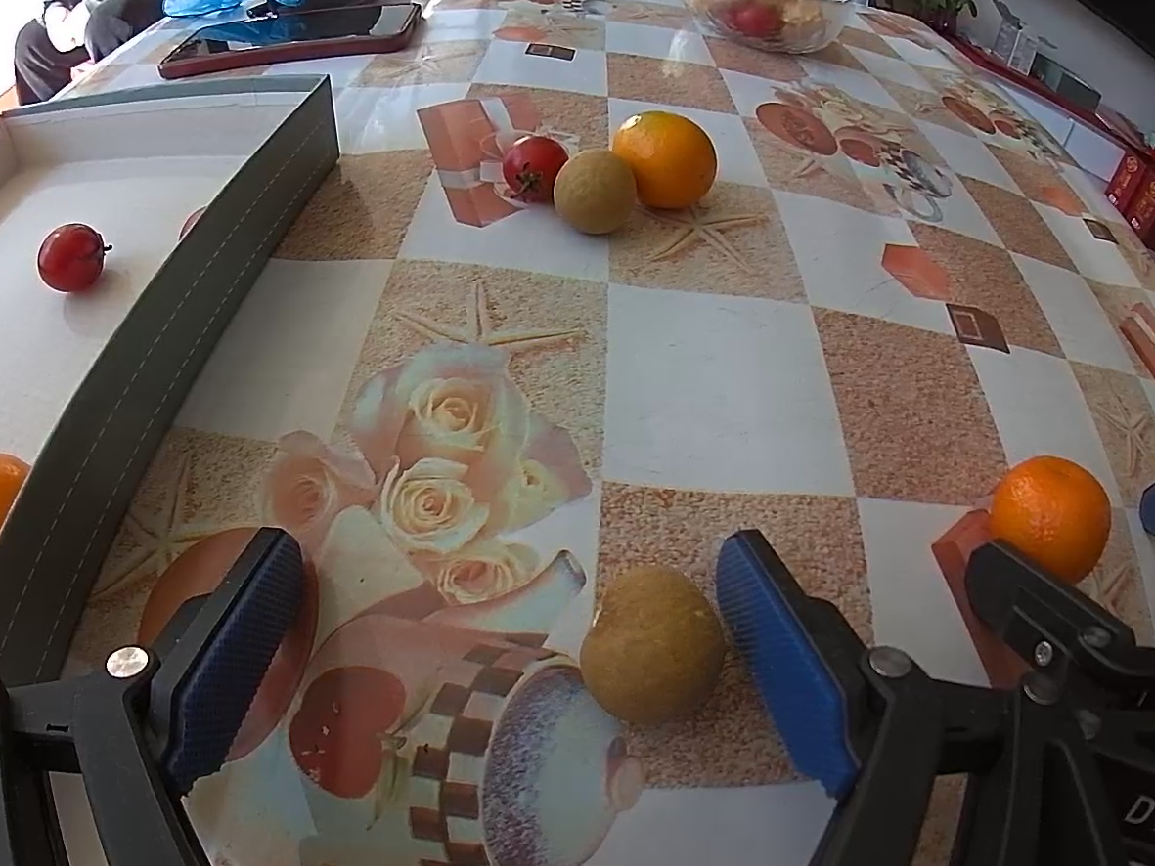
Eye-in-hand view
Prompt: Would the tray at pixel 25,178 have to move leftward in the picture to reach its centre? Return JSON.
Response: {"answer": "no"}

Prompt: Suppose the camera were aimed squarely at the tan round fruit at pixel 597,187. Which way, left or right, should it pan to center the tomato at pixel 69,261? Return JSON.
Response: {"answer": "left"}

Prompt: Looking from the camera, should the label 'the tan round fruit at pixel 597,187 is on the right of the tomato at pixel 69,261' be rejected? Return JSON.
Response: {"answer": "no"}

